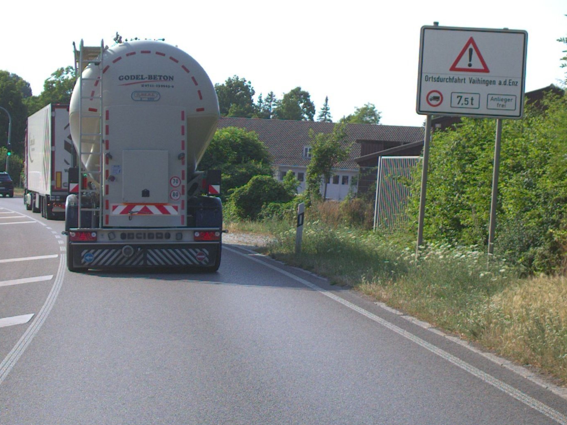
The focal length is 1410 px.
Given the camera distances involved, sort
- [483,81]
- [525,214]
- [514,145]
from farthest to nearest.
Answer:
[514,145], [525,214], [483,81]

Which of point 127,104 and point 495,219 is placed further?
point 495,219

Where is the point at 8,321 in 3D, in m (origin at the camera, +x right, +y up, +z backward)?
(-2.94, -1.15, -15.00)

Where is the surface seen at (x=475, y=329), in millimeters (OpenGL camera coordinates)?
(1800, -1088, -13312)

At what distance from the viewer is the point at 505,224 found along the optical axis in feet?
82.7

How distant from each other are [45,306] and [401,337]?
4.93 m

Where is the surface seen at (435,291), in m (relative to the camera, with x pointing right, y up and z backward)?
(1.91, -0.99, -17.84)

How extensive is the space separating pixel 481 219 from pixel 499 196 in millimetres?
732

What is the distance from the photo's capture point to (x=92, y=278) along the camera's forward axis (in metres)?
21.4

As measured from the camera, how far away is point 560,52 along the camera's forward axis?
20280 millimetres

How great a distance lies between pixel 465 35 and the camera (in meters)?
20.0

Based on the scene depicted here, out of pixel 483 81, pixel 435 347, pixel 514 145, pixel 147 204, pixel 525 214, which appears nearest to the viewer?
pixel 435 347

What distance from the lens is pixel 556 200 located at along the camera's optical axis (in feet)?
75.2

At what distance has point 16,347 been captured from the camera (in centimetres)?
1277

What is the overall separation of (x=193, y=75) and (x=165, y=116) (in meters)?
0.84

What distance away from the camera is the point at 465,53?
65.7 ft

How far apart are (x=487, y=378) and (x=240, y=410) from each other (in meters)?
2.61

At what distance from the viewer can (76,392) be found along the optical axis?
10098mm

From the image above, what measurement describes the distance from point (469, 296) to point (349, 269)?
6.06 meters

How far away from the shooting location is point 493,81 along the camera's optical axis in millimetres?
19989

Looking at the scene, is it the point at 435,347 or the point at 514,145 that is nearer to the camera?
the point at 435,347

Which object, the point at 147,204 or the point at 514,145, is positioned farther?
the point at 514,145

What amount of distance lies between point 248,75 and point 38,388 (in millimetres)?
13131
